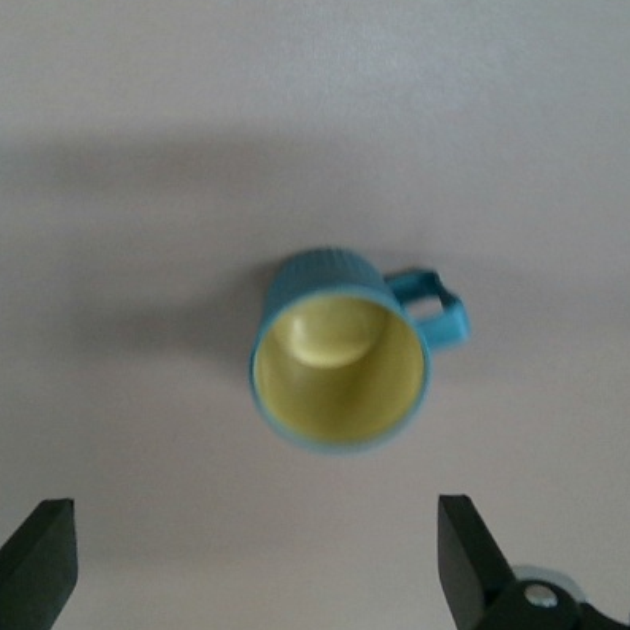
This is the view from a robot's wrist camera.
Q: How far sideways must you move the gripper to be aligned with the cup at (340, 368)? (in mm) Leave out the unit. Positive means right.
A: 38
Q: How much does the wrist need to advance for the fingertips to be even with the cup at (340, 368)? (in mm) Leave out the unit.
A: 206
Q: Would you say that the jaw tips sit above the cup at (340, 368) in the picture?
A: no
